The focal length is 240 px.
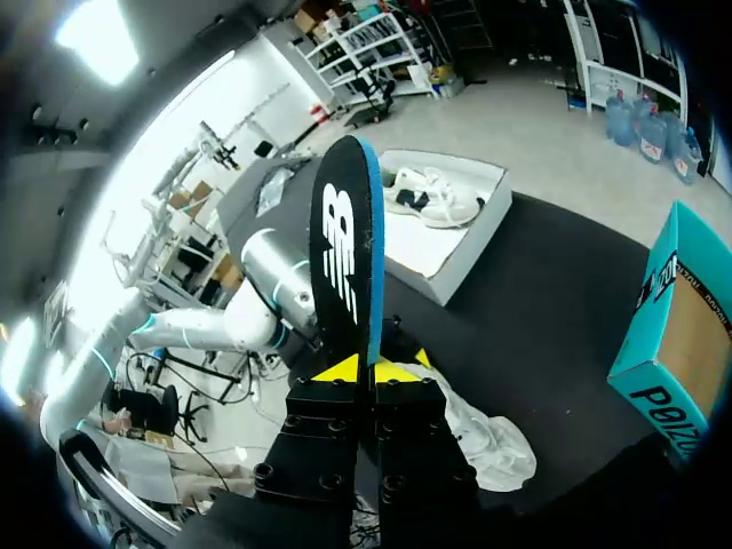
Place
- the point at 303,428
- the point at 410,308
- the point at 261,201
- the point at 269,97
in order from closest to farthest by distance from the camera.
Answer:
the point at 303,428
the point at 410,308
the point at 261,201
the point at 269,97

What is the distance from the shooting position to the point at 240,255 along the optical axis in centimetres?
106.7

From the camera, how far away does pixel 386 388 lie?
0.082 m

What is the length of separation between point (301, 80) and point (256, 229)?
432.7 cm

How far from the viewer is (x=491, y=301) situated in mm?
391

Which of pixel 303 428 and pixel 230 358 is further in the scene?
pixel 230 358

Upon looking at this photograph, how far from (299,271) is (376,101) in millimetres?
3959

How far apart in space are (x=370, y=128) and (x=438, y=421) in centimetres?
356.2

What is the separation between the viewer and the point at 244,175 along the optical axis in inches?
83.42

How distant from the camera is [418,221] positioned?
1.904ft

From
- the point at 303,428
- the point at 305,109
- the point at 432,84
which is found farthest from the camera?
the point at 305,109

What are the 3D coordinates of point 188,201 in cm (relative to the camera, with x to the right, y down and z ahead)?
(-289.8, -109.0, 300.9)

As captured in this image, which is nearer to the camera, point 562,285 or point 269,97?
point 562,285

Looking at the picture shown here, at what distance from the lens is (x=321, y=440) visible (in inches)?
2.47

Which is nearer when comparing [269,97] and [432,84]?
[432,84]

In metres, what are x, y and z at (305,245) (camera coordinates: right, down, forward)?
(-0.207, -0.081, 0.788)

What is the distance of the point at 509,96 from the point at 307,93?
3.707 metres

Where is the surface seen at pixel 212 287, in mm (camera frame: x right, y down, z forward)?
(-1510, 176, 1999)

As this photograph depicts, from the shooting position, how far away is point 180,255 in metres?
3.350

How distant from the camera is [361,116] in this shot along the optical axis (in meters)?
3.147

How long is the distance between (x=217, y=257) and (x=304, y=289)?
4037 millimetres

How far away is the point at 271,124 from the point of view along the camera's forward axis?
368.2 cm

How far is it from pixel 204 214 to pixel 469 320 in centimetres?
438.7
